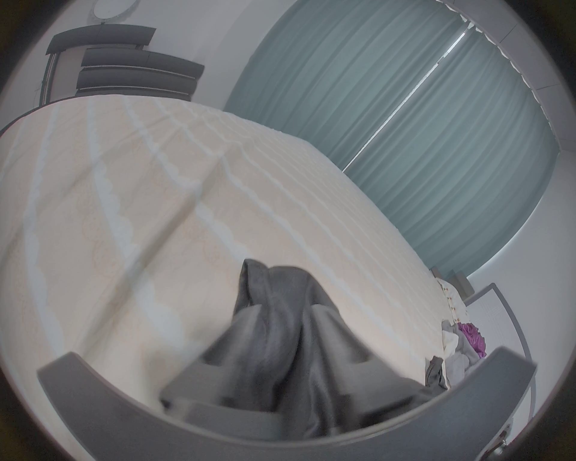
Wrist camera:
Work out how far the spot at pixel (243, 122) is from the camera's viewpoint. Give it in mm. 441 mm.
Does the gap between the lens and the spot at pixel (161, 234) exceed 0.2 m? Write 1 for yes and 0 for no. 0
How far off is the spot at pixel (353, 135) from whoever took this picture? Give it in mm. 1117 mm.
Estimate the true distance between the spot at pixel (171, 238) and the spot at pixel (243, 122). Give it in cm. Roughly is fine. 50 cm.
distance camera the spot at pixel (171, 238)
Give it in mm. 99 mm.
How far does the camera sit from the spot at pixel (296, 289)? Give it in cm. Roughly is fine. 12 cm.
